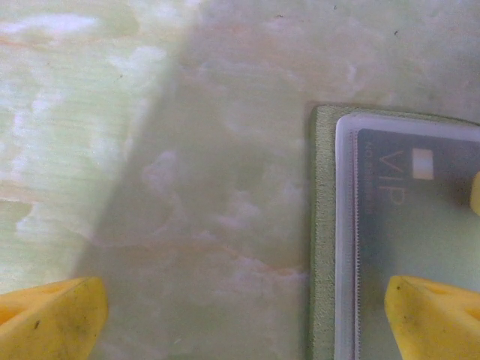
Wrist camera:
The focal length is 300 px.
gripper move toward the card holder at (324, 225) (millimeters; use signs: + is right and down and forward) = 30, -5, 18
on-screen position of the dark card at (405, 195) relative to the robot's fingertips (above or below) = above
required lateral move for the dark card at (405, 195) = right
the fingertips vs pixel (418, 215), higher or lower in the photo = lower
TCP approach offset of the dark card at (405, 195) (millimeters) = 23
